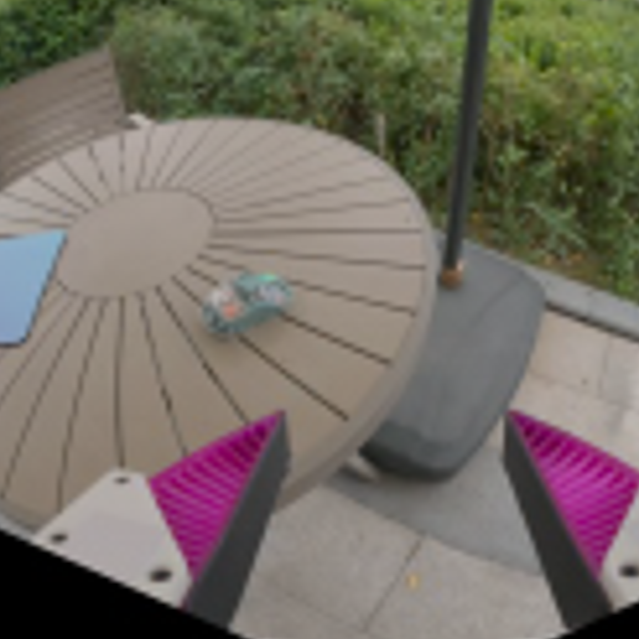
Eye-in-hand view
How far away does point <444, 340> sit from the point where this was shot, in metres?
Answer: Approximately 1.31 m.
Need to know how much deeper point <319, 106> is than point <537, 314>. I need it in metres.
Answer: 0.63 m.
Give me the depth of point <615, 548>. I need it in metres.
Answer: Looks like 0.07 m.
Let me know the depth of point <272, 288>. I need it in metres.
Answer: About 0.47 m.
